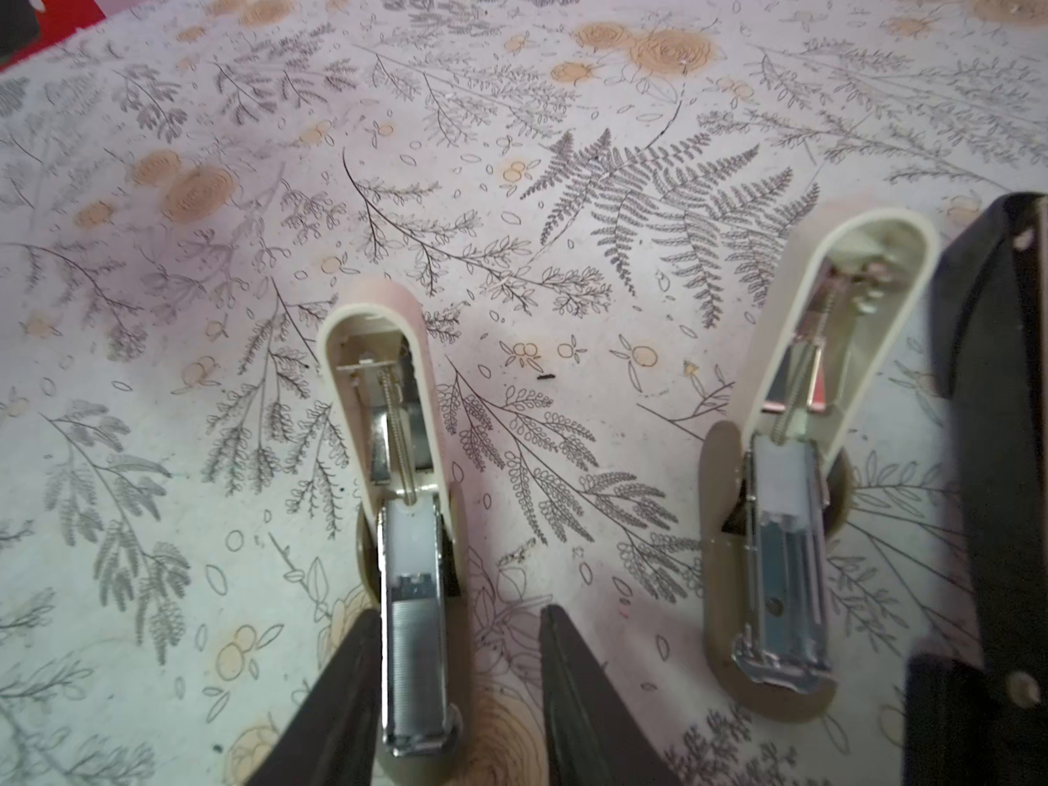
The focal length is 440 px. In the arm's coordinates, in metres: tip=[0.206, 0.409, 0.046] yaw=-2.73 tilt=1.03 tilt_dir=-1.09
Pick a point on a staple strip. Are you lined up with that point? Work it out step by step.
Staple strip: at (416, 646)
Where the gripper would land, going straight down: (467, 640)
Offset right in the picture ~ -0.013 m
Offset up in the picture ~ -0.002 m
Picture right, in the arm's axes = (cos(yaw), sin(yaw)) = (cos(-2.73), sin(-2.73)) = (-0.916, -0.400)
Picture up, in the arm's axes = (-sin(yaw), cos(yaw)) = (0.400, -0.916)
Move = offset right * picture right + offset up * picture up = -0.013 * (-0.916, -0.400) + (-0.002) * (0.400, -0.916) = (0.011, 0.007) m
Target = tip + move = (0.206, 0.409) + (0.011, 0.007) = (0.217, 0.416) m
Length of the move = sqrt(0.011**2 + 0.007**2) = 0.013 m
Lined up (within 0.02 m)? 0.013 < 0.02, so yes
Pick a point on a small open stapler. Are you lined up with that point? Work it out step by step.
Small open stapler: at (412, 544)
Where the gripper would land, going straight down: (467, 640)
Offset right in the picture ~ -0.014 m
Offset up in the picture ~ 0.020 m
Picture right, in the arm's axes = (cos(yaw), sin(yaw)) = (cos(-2.73), sin(-2.73)) = (-0.916, -0.400)
Picture up, in the arm's axes = (-sin(yaw), cos(yaw)) = (0.400, -0.916)
Move = offset right * picture right + offset up * picture up = -0.014 * (-0.916, -0.400) + 0.020 * (0.400, -0.916) = (0.021, -0.013) m
Target = tip + move = (0.206, 0.409) + (0.021, -0.013) = (0.227, 0.396) m
Length of the move = sqrt(0.021**2 + (-0.013)**2) = 0.025 m
Lined up (within 0.02 m)? 0.025 >= 0.02, so no
